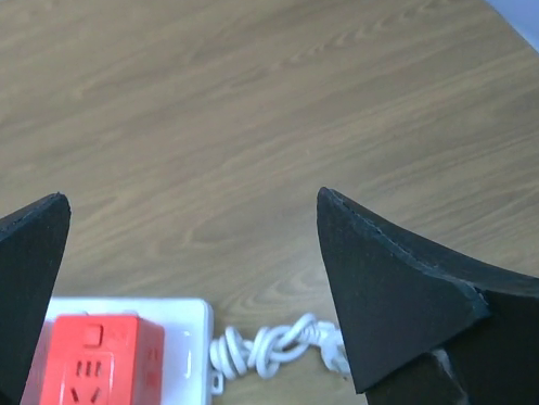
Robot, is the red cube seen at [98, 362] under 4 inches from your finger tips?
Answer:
no
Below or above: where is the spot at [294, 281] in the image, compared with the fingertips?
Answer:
below
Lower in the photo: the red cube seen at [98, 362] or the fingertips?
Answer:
the red cube seen at [98, 362]
